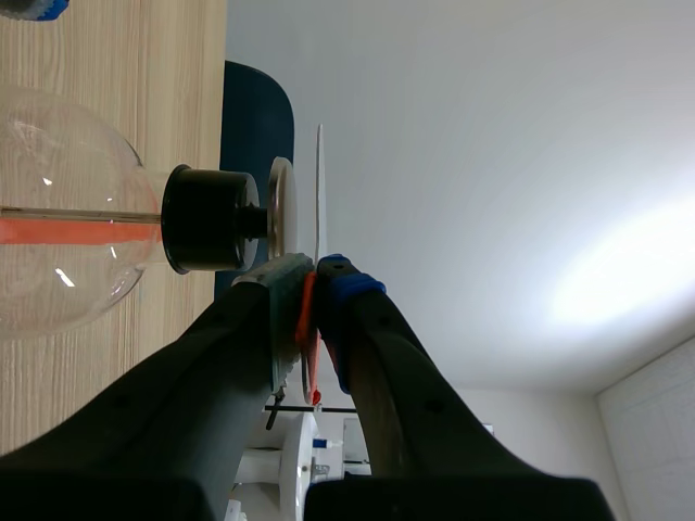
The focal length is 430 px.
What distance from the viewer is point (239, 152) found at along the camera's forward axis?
2.005 ft

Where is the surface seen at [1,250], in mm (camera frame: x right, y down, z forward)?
(-105, -2, 125)

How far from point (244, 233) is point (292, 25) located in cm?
92.6

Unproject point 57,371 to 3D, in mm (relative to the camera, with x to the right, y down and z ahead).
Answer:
(-181, 69, 255)

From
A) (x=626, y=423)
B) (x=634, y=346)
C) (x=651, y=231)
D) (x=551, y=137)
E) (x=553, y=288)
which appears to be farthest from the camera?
(x=626, y=423)

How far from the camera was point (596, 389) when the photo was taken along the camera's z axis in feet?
8.09

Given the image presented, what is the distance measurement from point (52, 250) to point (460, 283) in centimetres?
161.2

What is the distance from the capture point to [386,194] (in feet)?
4.26

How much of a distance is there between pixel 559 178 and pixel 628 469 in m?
1.91

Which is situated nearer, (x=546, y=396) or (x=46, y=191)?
(x=46, y=191)

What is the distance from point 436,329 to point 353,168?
1.01 metres

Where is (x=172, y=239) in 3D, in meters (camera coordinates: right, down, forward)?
(-0.060, -0.006, 0.139)

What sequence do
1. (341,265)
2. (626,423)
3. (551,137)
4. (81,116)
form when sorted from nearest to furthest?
(341,265) < (81,116) < (551,137) < (626,423)

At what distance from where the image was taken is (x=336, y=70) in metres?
0.99

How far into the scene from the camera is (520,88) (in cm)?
101.4

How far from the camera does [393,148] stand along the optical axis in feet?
3.82

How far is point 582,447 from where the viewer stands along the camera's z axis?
2.40 metres

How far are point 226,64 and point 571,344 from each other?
6.600ft

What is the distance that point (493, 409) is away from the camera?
2.51 m

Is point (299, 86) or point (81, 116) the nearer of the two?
point (81, 116)

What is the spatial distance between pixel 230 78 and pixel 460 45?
1.911 feet

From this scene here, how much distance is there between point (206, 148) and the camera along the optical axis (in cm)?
49.5
